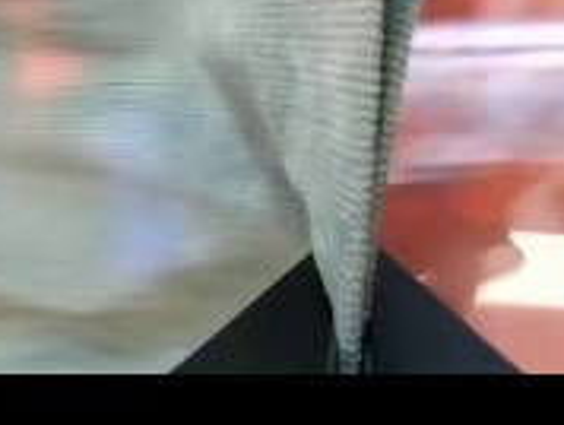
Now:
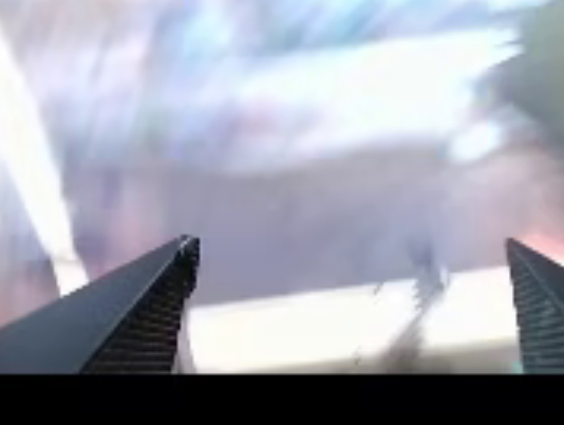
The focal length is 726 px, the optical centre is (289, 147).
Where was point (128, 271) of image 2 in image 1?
on the gripper
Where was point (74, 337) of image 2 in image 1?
on the gripper
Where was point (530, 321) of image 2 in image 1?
on the gripper
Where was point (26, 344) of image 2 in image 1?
on the gripper
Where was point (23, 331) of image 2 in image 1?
on the gripper
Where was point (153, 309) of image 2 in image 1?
on the gripper
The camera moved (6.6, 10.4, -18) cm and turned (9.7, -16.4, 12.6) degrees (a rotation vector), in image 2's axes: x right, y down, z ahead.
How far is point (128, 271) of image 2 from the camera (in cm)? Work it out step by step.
Match in image 1: it moves with the camera, so can't triangulate
Depth by eye ≈ 14.2 cm
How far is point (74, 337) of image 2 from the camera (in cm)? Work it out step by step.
Match in image 1: it moves with the camera, so can't triangulate
Depth by eye ≈ 11.4 cm
